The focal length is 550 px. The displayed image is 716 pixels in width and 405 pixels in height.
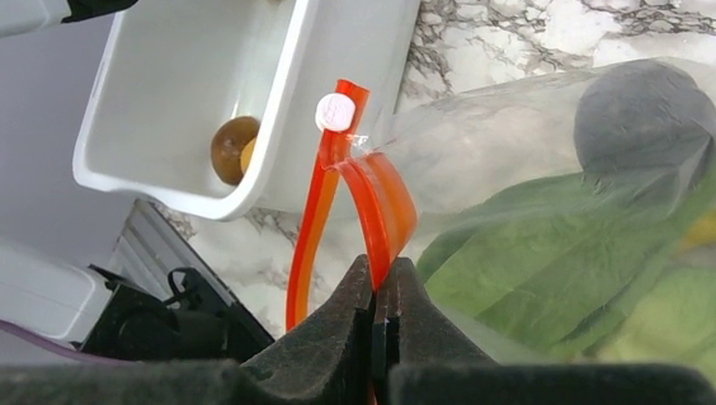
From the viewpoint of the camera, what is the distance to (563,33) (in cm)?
39.8

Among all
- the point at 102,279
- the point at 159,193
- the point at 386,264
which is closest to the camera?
the point at 386,264

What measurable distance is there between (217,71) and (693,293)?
55.4 cm

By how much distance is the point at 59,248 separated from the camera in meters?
0.753

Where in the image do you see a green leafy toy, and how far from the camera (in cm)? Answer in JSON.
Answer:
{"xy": [554, 258], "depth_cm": 27.6}

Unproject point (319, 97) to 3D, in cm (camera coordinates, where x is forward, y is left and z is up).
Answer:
(39.8, 2.7, 7.5)

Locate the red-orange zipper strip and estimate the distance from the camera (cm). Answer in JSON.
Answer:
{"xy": [386, 215], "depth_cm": 13.5}

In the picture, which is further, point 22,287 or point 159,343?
point 159,343

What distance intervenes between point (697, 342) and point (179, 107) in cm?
55.0

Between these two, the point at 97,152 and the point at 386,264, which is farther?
the point at 97,152

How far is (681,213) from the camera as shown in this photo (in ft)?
0.883

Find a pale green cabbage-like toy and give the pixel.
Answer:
[711, 366]

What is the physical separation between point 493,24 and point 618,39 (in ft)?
0.356

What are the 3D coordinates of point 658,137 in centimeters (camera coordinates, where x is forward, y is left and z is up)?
(26.4, -15.2, 3.3)

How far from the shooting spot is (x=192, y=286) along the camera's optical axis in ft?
2.088

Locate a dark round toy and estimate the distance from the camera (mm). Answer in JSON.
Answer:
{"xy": [643, 117], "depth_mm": 266}

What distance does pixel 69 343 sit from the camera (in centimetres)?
46.6

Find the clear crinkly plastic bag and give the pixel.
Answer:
(502, 137)

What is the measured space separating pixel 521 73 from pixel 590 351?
0.230m

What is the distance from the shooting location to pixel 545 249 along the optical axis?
278 mm

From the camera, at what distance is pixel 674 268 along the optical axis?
0.262 meters

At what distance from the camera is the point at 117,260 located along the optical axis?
0.785 meters
